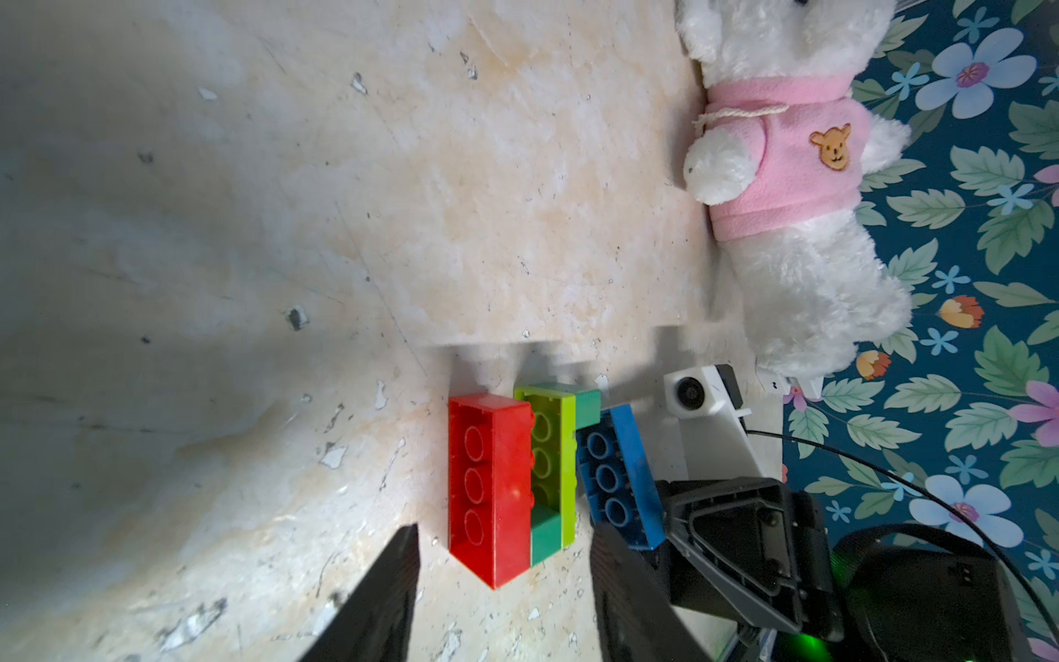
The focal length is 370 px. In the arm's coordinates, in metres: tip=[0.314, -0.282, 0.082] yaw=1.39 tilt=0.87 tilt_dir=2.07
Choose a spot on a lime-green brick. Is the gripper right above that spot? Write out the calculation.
Lime-green brick: at (553, 479)
Where the gripper would land: (394, 476)
Error right in the picture ≈ 0.061 m
Error up in the picture ≈ -0.008 m
Picture right, in the arm's axes = (cos(yaw), sin(yaw)) = (cos(1.39), sin(1.39)) = (0.180, 0.984)
Picture up, in the arm's axes = (-sin(yaw), cos(yaw)) = (-0.984, 0.180)
Move = error right × picture right + error up × picture up = 0.061 × (0.180, 0.984) + (-0.008) × (-0.984, 0.180) = (0.019, 0.059) m
Goal = tip + move = (0.314, -0.282) + (0.019, 0.059) = (0.333, -0.223) m
Length of the move = √(0.019² + 0.059²) = 0.062 m
Lined up (within 0.02 m)? 0.062 ≥ 0.02, so no
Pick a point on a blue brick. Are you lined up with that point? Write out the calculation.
Blue brick: at (612, 460)
Where the gripper would land: (394, 476)
Error right in the picture ≈ 0.104 m
Error up in the picture ≈ -0.009 m, ignoring height (the point only appears above the landing spot because of the viewpoint)
Picture right, in the arm's axes = (cos(yaw), sin(yaw)) = (cos(1.39), sin(1.39)) = (0.180, 0.984)
Picture up, in the arm's axes = (-sin(yaw), cos(yaw)) = (-0.984, 0.180)
Move = error right × picture right + error up × picture up = 0.104 × (0.180, 0.984) + (-0.009) × (-0.984, 0.180) = (0.028, 0.101) m
Goal = tip + move = (0.314, -0.282) + (0.028, 0.101) = (0.342, -0.181) m
Length of the move = √(0.028² + 0.101²) = 0.105 m
Lined up (within 0.02 m)? 0.105 ≥ 0.02, so no
